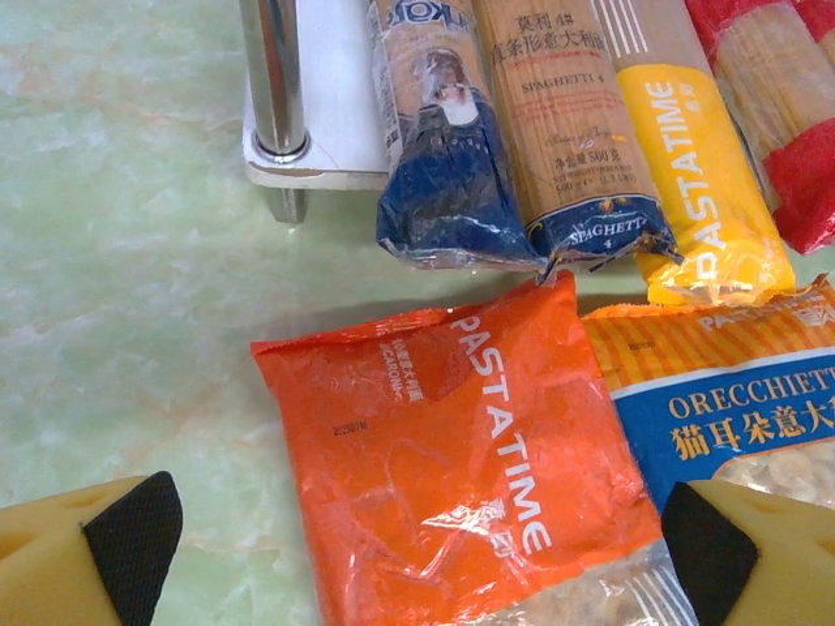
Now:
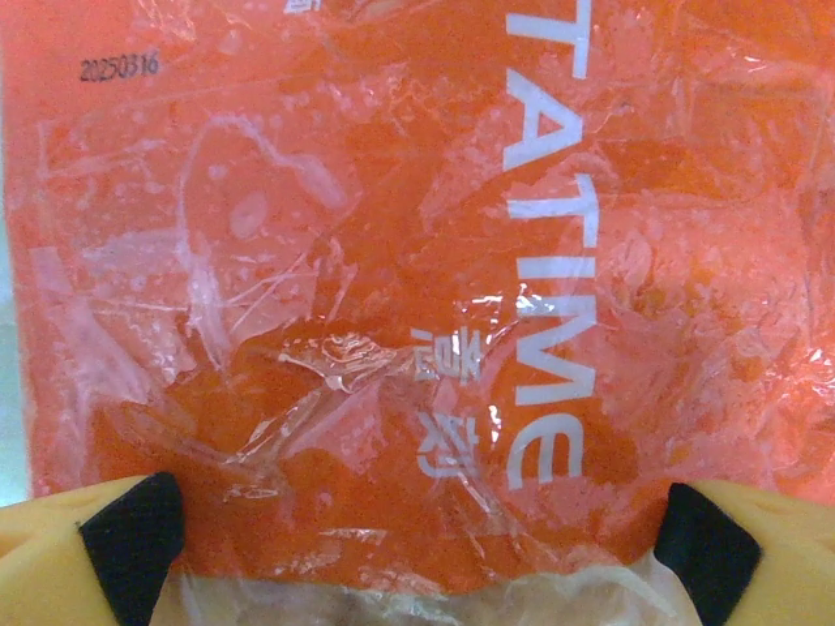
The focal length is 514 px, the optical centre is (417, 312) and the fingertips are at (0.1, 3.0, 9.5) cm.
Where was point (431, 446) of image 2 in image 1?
[497, 546]
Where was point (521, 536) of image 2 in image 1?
[536, 572]
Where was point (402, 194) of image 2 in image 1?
[466, 456]
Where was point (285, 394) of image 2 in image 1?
[442, 538]
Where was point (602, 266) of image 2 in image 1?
[531, 465]
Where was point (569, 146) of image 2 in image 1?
[510, 424]
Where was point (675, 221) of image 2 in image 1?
[550, 441]
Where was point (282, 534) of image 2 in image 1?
[450, 601]
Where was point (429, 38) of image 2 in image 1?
[461, 400]
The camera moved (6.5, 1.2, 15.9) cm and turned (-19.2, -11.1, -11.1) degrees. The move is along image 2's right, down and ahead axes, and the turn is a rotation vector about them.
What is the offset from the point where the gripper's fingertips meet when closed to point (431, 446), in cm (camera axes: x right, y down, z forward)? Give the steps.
Same point in image 1: (497, 546)
Lens distortion: small
Without the rotation = (497, 546) rotated by (19.2, 11.1, 11.1) degrees = (562, 385)
Parallax in x = 562 − 431 = 131 px
Pixels from centre = 562 − 417 = 145 px
Depth = (focal length × move right − pixels from centre × move ahead) / parallax = (514 × 6.5 − 145 × 15.9) / 131 = (3341 − 2305.5) / 131 = 1035.5 / 131 = 7.9 cm
Right of the camera = (x − centre x) × depth / focal length = (431 − 417) × 7.9 / 514 = 0.2 cm
Down from the camera = (y − centre y) × depth / focal length = (446 − 312) × 7.9 / 514 = 2.1 cm
From the fingertips = (right, down, depth) − fingertips = (0.2, 2.1, 7.9) − (0.1, 3.0, 9.5) = (0.1, -0.9, -1.6) cm
Would closing now pinch that exact spot? maybe
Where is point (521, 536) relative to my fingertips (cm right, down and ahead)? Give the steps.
Same point in image 1: (536, 572)
Lens distortion: small
Without the rotation = (536, 572) rotated by (19.2, 11.1, 11.1) degrees = (593, 415)
Parallax in y = 415 − 536 = -121 px
Pixels from centre = 415 − 312 = 103 px
Depth = (focal length × move down − pixels from centre × move ahead) / parallax = (514 × 1.2 − 103 × 15.9) / (-121) = (616.8 − 1637.7) / (-121) = -1020.9 / (-121) = 8.4 cm
Right of the camera = (x − centre x) × depth / focal length = (521 − 417) × 8.4 / 514 = 1.7 cm
Down from the camera = (y − centre y) × depth / focal length = (536 − 312) × 8.4 / 514 = 3.7 cm
From the fingertips = (right, down, depth) − fingertips = (1.7, 3.7, 8.4) − (0.1, 3.0, 9.5) = (1.6, 0.7, -1.1) cm
Would closing now pinch that exact spot? yes
